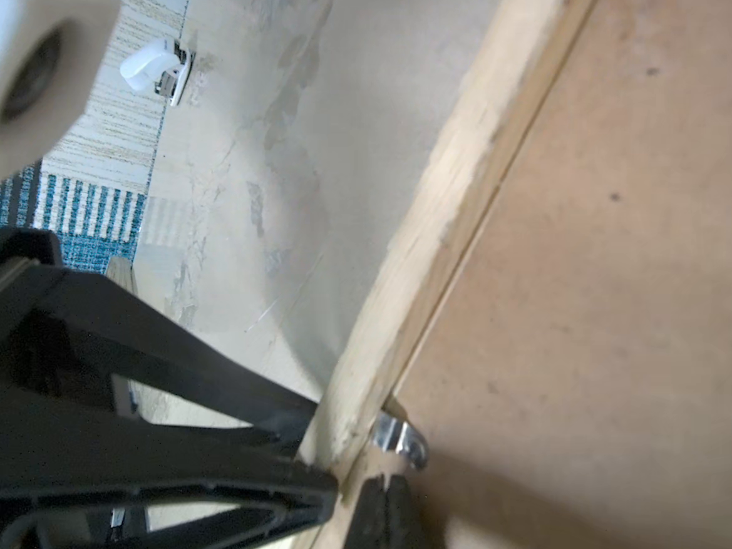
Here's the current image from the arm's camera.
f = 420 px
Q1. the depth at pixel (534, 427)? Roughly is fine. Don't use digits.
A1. eight centimetres

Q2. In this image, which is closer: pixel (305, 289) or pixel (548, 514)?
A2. pixel (548, 514)

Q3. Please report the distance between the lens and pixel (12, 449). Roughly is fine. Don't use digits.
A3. eight centimetres

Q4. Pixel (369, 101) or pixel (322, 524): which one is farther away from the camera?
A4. pixel (369, 101)

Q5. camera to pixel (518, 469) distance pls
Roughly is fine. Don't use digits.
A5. eight centimetres

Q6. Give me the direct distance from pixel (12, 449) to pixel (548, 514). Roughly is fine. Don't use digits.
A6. ten centimetres

